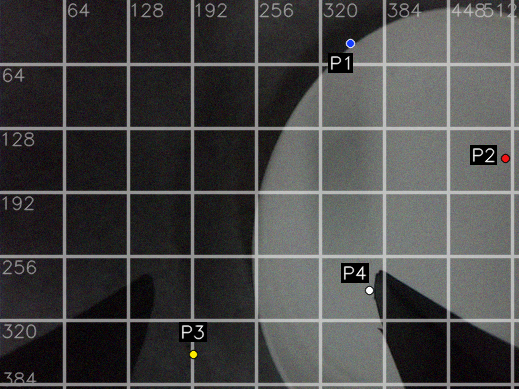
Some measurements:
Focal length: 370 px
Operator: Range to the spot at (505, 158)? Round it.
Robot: I'd say 19 cm.
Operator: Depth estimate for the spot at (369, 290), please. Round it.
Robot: That's 18 cm.
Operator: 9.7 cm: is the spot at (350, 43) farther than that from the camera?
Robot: yes
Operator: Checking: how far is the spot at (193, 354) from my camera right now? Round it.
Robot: The depth is 16 cm.
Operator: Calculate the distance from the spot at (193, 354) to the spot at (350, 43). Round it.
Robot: It comes to 16 cm.
